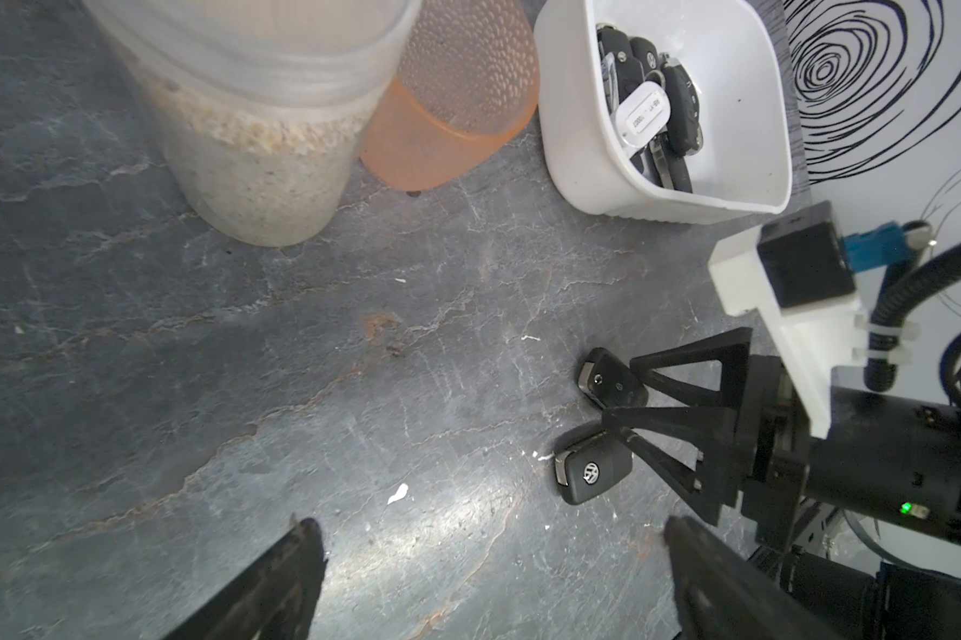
| the badge-up car key at (593, 465) ahead of fingertips along the gripper's axis | 11.1 centimetres. |
| side offset from the fingertips to the badge-up car key at (593, 465) | 6.5 centimetres to the right. |
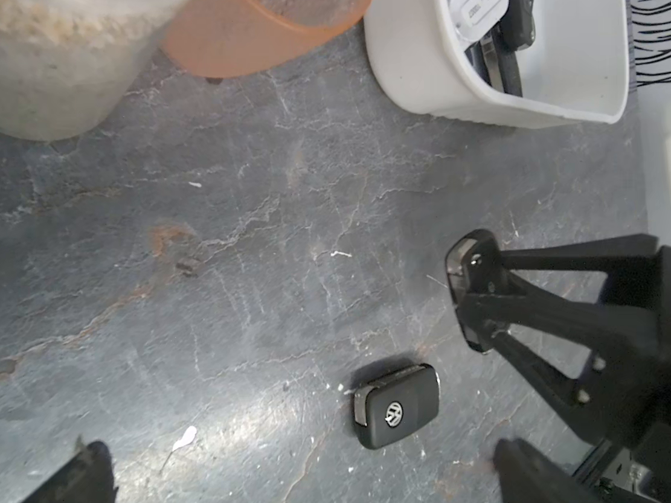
| the white tag at (479, 2) ahead of fingertips along the gripper's axis | 20.6 centimetres. |
| side offset from the fingertips to the car key at (394, 404) | 5.2 centimetres to the right. |
